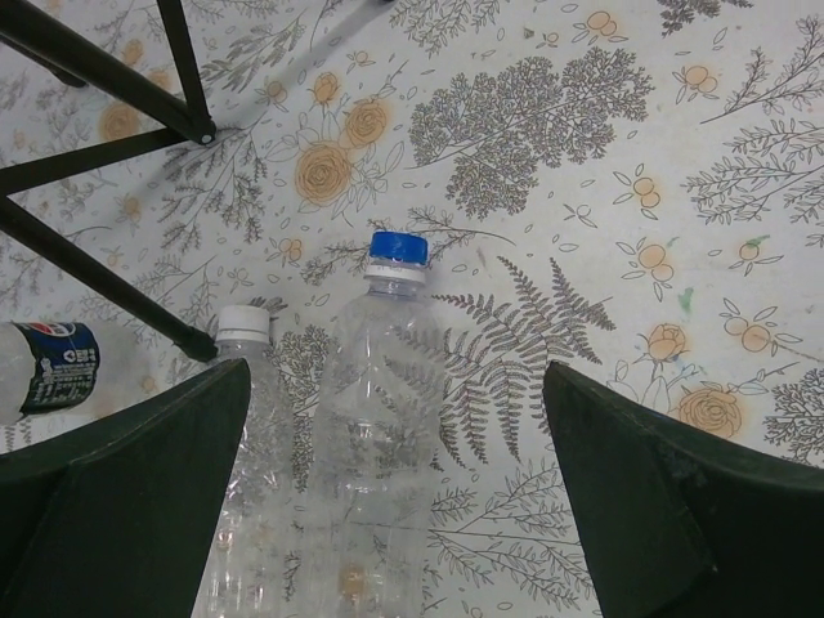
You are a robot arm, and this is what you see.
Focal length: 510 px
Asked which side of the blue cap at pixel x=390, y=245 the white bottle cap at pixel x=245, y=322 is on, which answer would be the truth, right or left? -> Left.
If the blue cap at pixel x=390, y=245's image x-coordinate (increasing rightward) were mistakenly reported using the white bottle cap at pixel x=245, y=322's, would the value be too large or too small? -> Too small.
